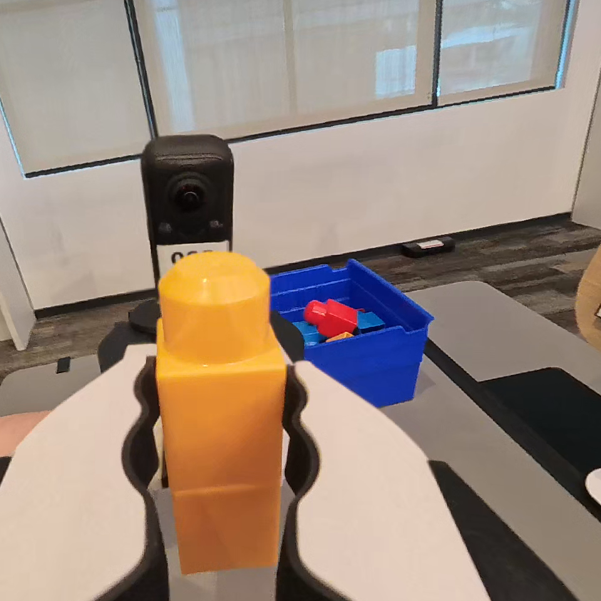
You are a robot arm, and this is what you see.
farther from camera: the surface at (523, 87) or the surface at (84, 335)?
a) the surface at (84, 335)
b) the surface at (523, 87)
b

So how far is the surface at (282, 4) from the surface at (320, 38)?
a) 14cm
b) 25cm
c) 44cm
b

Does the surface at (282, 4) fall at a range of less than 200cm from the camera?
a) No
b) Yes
a

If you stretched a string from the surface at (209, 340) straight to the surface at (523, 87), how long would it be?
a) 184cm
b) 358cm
b

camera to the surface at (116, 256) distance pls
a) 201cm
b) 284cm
b

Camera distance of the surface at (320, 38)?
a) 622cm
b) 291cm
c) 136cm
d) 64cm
b

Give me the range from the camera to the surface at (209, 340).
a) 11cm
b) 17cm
a

